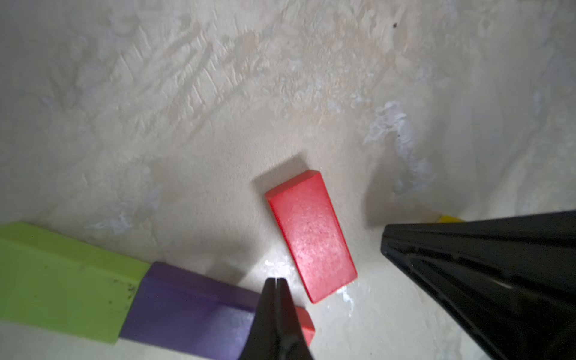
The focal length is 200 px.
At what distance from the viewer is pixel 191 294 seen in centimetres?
8.4

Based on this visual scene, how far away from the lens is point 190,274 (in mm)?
94

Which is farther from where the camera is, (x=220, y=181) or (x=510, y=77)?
(x=510, y=77)

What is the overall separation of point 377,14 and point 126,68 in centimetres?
13.4

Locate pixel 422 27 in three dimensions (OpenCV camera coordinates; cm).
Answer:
(9.1, -8.8, 12.7)

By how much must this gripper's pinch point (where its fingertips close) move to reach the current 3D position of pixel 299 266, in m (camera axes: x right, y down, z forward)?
(0.010, -0.007, 0.007)

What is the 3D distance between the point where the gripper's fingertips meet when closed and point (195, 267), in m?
0.04

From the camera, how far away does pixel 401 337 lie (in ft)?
0.47

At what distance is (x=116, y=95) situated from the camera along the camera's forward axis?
0.08m

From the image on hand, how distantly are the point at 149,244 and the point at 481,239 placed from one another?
144 mm

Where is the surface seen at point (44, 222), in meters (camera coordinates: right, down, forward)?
(-0.097, 0.019, 0.083)

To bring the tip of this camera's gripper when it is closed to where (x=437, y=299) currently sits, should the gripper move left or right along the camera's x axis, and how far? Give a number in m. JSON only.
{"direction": "right", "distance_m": 0.079}

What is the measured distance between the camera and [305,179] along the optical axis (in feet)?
0.33

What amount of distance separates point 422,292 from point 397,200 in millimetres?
69

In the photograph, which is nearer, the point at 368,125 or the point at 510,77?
the point at 368,125

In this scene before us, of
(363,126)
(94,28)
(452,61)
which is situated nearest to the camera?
(94,28)

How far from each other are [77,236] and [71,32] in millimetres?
78

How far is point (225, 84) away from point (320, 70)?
0.162 feet

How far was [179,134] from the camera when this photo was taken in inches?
3.61

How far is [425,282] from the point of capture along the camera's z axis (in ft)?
0.35

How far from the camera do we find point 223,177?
0.321 ft

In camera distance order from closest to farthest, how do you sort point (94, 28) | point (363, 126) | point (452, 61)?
1. point (94, 28)
2. point (363, 126)
3. point (452, 61)

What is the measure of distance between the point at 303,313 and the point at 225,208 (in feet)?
0.23

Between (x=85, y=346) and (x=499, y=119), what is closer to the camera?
(x=85, y=346)

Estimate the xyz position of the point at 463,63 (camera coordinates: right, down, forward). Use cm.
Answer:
(12.6, -7.2, 13.8)

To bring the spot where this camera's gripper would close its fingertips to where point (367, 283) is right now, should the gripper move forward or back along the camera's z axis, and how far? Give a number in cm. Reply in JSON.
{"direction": "forward", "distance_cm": 3.6}

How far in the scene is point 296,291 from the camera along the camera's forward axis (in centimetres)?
11.0
